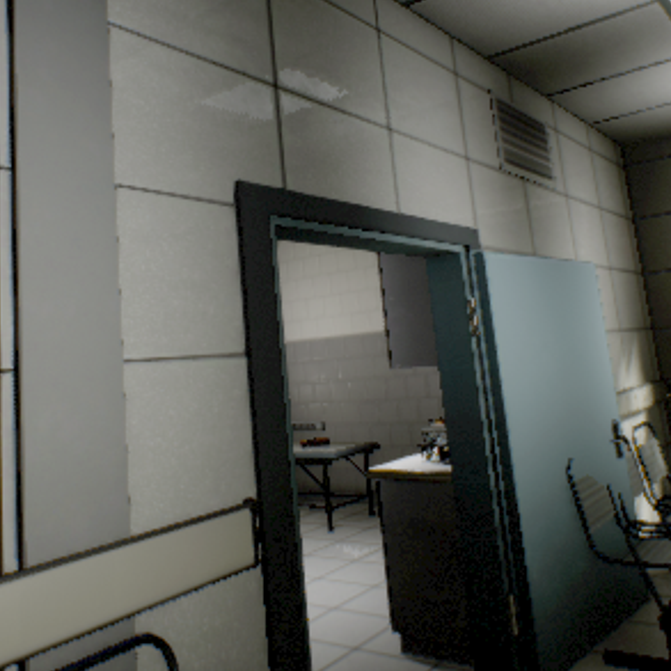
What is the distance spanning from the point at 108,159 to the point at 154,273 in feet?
1.15

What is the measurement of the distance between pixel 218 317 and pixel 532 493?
7.16 ft

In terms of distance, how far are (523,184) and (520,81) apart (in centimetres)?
78

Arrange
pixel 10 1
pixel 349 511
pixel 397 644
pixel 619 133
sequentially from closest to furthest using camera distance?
pixel 10 1, pixel 397 644, pixel 619 133, pixel 349 511

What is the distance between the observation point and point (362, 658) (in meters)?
4.25

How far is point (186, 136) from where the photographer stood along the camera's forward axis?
2.21m

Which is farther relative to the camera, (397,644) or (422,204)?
(397,644)

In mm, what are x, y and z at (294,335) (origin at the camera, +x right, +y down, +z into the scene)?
(-530, -56, 9024)

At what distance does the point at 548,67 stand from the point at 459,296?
1.86 metres

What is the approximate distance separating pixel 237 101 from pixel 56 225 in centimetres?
92

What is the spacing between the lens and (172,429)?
82.2 inches

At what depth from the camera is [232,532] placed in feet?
7.15

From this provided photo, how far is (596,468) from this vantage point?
4433mm

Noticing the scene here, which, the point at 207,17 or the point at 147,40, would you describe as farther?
the point at 207,17

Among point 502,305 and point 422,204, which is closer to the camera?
point 422,204

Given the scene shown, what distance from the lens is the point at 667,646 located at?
3828mm

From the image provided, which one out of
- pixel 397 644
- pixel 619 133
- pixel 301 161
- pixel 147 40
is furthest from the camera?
pixel 619 133

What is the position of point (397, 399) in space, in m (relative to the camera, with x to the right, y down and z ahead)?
(0.64, 0.64, 8.24)

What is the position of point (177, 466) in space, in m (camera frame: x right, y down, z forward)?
(-0.45, 0.35, 2.09)

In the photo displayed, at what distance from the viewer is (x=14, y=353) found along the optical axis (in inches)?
66.5

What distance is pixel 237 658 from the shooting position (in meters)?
2.23

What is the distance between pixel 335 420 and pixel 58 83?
7.13 meters

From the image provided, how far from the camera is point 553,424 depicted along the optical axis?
13.4 ft
